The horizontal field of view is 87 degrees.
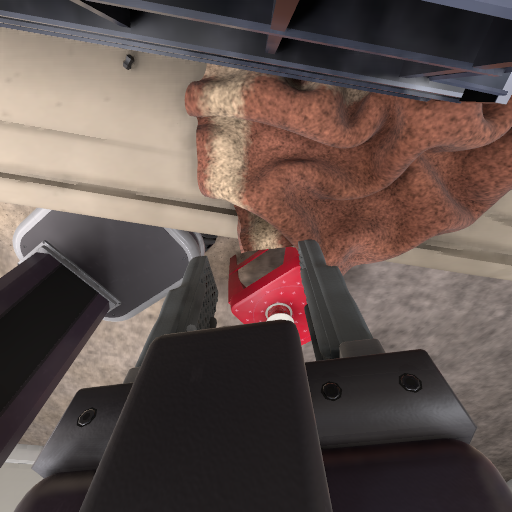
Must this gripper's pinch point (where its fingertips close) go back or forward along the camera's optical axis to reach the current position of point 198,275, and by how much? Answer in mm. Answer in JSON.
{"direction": "back", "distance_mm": 22}

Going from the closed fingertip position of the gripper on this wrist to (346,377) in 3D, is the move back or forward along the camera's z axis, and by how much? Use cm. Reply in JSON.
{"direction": "back", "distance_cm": 9.3}

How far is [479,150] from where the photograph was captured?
0.17 m

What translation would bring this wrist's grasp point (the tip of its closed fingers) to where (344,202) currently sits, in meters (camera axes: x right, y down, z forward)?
(0.064, -0.046, 0.037)

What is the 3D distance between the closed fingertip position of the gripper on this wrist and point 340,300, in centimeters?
6.6

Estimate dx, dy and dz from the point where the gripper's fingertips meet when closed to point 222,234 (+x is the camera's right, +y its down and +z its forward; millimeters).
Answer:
(-27, -24, 58)

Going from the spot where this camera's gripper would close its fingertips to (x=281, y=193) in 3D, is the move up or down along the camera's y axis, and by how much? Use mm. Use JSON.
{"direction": "up", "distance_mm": 46}

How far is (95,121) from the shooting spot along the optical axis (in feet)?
0.57

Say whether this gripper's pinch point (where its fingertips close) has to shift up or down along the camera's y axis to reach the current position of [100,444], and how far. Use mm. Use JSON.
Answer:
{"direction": "down", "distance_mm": 36}

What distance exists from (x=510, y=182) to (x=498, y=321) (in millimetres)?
1450

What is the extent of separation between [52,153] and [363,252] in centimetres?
22.7

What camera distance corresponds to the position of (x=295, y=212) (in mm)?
173

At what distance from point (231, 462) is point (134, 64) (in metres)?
0.20

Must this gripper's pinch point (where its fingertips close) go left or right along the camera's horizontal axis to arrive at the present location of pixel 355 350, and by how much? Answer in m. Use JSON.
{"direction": "right", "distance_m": 0.030}

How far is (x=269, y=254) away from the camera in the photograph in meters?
1.03

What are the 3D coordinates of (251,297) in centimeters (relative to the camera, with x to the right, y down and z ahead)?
(-1.3, 11.9, 77.1)

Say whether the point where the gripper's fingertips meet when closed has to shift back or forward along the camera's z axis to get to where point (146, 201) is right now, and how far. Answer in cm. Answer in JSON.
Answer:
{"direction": "forward", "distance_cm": 4.1}

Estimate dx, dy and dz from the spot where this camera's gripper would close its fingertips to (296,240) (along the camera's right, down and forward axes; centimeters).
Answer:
(2.7, -1.8, 2.1)

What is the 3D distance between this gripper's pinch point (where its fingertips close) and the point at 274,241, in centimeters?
5.5

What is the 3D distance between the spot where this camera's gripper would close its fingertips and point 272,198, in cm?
4.4
